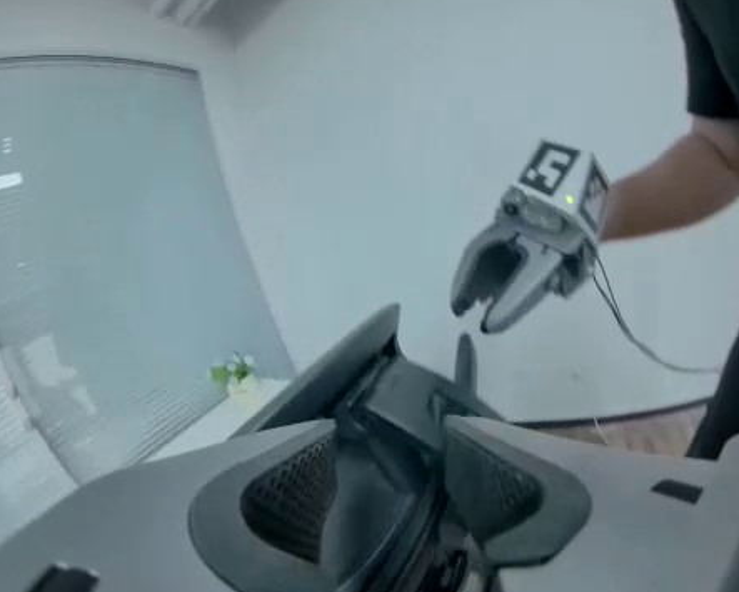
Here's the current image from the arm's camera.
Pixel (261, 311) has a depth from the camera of 123.9 cm.
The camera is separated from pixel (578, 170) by 16.7 cm.
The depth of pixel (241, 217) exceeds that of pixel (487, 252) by 94.6 cm.
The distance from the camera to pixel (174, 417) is 79.1 cm.
